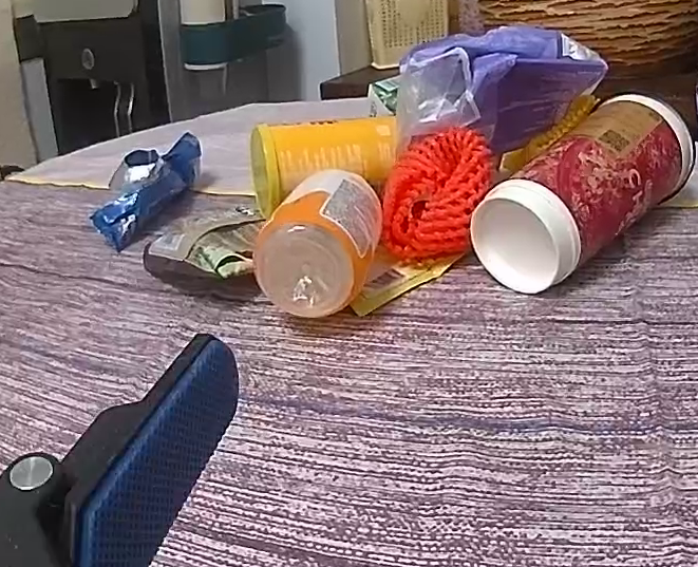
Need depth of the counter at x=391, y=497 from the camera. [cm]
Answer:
25 cm
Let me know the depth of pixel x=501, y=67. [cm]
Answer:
41 cm
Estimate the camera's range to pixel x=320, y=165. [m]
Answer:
0.45 m
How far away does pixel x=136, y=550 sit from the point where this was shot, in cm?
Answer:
9 cm
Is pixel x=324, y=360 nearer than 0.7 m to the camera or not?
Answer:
Yes
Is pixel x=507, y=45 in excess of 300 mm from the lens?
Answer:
Yes
